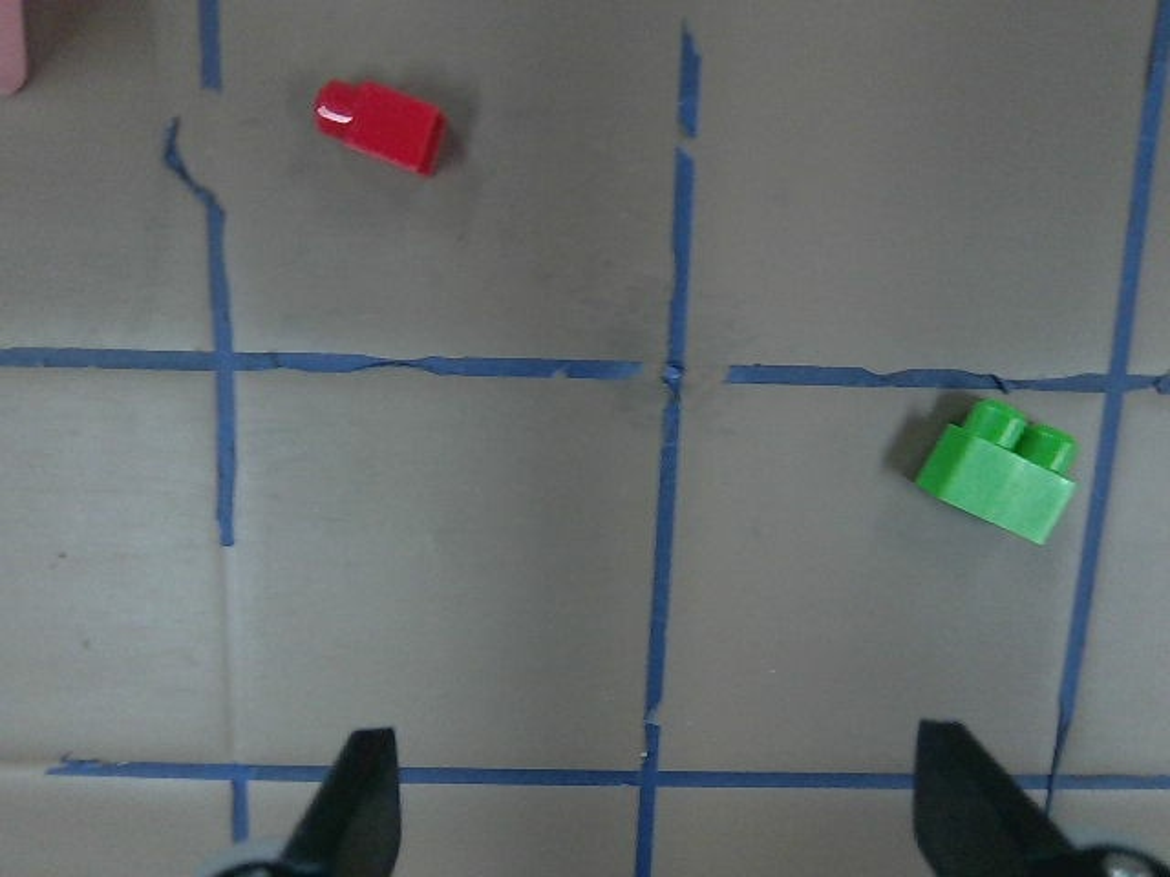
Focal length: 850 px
Input: In a left-right mirrored copy of this photo, which side shows the green block near [1000, 466], right or left?
(a) left
(b) right
Output: (a)
Input: If I flick the red block near [384, 123] sideways toward whichever left-or-right border of the image is farthest, does it go right or left?
(a) left
(b) right
Output: (b)
Input: Drawing a vertical divider line midway between the red block near [384, 123] and the green block near [1000, 466], which side of it is the green block near [1000, 466] on, right or left?
(a) right
(b) left
Output: (a)
